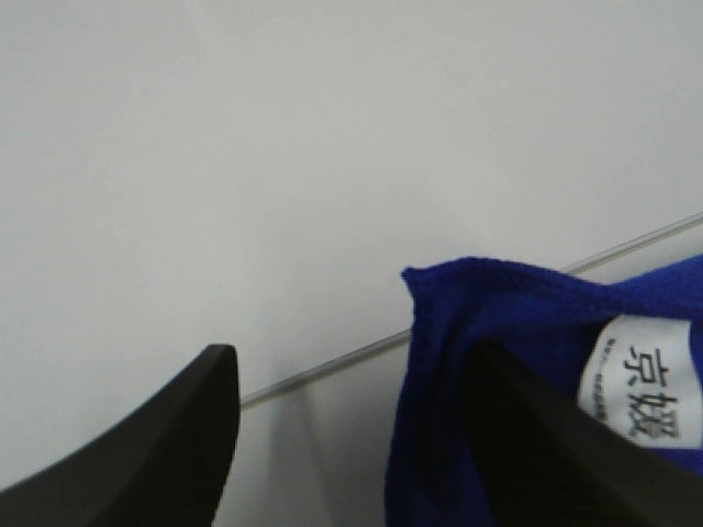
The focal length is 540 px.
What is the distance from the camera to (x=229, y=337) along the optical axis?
7.22 inches

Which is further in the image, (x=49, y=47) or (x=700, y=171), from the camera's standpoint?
(x=49, y=47)

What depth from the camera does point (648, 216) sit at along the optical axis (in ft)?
0.610

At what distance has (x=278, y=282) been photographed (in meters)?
0.193

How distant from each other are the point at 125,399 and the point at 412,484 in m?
0.098

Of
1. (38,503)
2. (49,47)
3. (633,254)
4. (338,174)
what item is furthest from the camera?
(49,47)

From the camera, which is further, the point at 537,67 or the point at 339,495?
the point at 537,67

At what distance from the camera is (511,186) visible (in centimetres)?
20.2

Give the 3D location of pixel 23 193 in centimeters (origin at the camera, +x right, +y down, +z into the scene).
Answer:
(-14.2, -2.0, 23.9)

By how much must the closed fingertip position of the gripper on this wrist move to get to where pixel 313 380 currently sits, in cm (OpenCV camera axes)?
(-1.1, 1.3, 5.0)

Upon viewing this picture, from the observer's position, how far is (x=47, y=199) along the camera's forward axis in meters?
0.234

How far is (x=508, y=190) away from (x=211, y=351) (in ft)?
0.433

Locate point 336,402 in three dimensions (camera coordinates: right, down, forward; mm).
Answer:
(-4, 49, 165)

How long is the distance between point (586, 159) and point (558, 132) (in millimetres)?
17

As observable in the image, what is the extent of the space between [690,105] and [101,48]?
0.923 ft

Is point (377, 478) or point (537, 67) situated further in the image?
point (537, 67)

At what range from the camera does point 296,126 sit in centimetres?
23.8

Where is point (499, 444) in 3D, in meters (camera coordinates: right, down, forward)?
(0.027, 0.037, 0.100)

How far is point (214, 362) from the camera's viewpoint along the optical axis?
0.342 ft

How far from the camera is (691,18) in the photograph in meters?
0.243

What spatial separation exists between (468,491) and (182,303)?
0.113 metres

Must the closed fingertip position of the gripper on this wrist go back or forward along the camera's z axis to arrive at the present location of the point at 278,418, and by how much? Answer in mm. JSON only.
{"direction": "forward", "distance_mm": 44}

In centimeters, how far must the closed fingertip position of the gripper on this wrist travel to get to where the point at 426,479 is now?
3.6

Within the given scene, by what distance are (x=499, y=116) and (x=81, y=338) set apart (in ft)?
0.591

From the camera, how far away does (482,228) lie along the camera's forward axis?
193 millimetres

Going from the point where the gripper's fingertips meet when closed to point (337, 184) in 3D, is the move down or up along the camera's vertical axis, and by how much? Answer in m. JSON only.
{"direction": "up", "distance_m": 0.053}

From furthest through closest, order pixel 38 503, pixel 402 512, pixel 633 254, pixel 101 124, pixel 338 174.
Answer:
pixel 101 124, pixel 338 174, pixel 633 254, pixel 402 512, pixel 38 503
